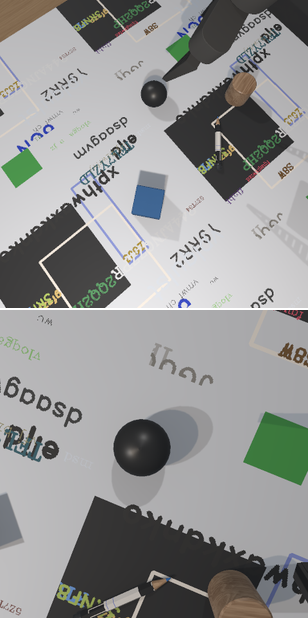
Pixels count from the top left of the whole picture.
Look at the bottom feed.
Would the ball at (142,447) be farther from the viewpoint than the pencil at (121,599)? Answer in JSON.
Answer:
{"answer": false}
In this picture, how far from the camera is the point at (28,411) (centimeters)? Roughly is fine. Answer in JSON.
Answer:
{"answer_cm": 28}
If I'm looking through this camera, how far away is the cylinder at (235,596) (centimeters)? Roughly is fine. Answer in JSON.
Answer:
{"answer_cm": 24}
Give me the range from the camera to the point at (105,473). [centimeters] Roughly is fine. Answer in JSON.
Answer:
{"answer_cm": 28}
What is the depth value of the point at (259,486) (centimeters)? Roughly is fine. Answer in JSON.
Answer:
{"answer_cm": 28}
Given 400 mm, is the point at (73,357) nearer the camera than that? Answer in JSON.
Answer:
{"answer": true}
